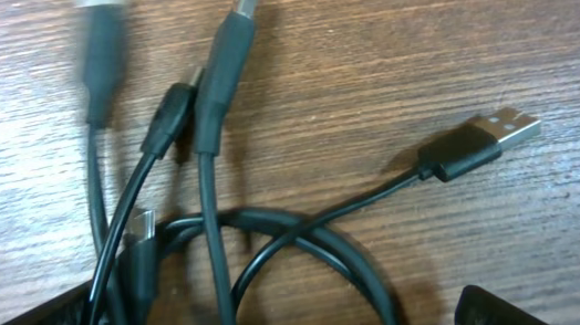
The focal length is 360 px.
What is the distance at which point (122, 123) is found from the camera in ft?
0.353

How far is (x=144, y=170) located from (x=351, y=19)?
77 millimetres

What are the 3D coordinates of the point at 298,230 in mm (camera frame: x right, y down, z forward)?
(2, 20, 102)

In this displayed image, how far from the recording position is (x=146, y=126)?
108 millimetres

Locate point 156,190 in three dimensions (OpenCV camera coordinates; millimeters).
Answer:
(-40, 8, 106)

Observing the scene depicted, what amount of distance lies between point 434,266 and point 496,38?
75 millimetres

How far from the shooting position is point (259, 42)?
11.1 centimetres

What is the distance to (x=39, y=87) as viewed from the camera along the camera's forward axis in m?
0.108

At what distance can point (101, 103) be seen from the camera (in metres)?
0.105

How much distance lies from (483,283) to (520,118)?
52 mm

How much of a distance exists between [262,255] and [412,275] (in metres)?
0.045

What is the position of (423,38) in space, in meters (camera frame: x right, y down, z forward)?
(0.042, -0.039, 0.113)

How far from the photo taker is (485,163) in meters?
0.102

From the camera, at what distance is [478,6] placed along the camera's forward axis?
0.115 metres

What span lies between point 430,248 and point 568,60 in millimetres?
75

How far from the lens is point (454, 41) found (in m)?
0.114

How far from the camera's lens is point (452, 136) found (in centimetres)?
10.6

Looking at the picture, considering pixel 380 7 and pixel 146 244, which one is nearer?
pixel 146 244

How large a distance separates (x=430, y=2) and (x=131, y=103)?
0.321ft
